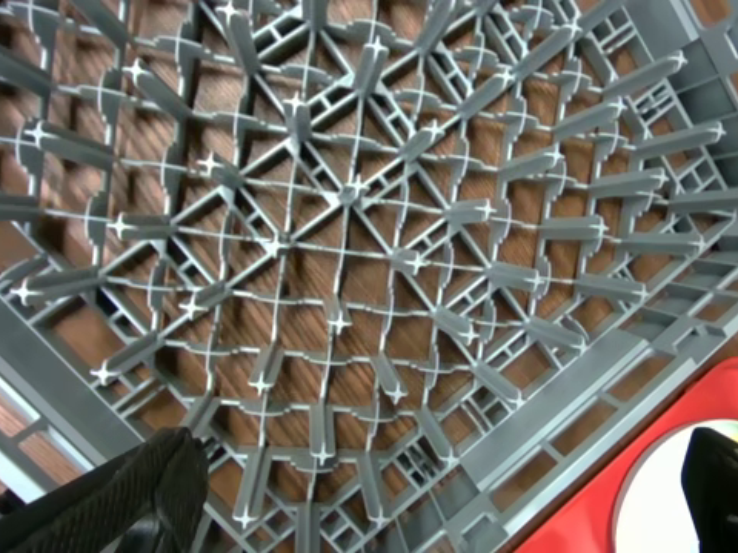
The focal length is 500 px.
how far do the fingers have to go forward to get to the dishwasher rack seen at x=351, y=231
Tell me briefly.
25.7 cm along the approach axis.
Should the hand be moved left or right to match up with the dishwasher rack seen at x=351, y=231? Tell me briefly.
Left for the dishwasher rack seen at x=351, y=231.
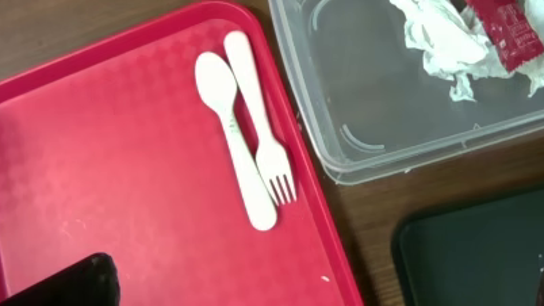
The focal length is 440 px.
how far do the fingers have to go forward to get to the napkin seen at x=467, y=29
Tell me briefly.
27.1 cm along the approach axis.
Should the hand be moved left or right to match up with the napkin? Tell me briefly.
Right for the napkin.
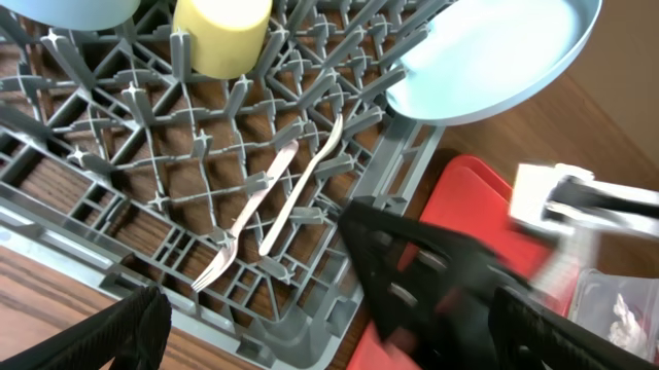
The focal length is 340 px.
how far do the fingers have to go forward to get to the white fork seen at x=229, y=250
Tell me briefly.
17.1 cm along the approach axis.
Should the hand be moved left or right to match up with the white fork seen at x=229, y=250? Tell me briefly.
Left for the white fork seen at x=229, y=250.
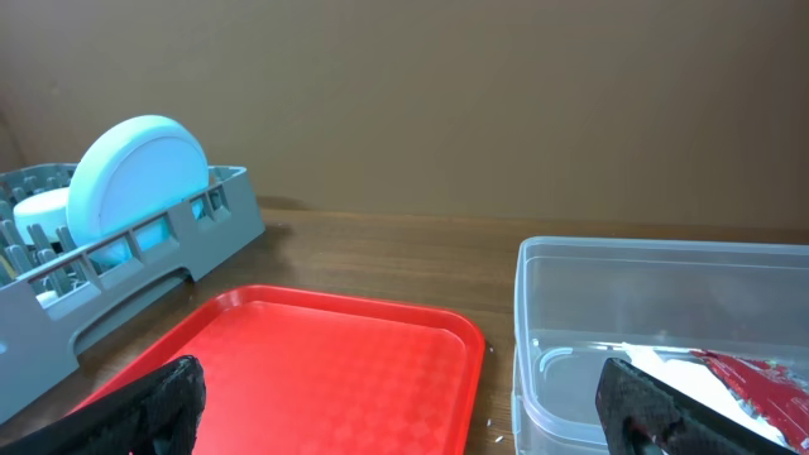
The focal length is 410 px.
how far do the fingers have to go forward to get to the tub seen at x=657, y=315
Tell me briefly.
21.5 cm along the approach axis.
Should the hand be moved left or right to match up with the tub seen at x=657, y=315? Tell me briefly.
Right for the tub seen at x=657, y=315.
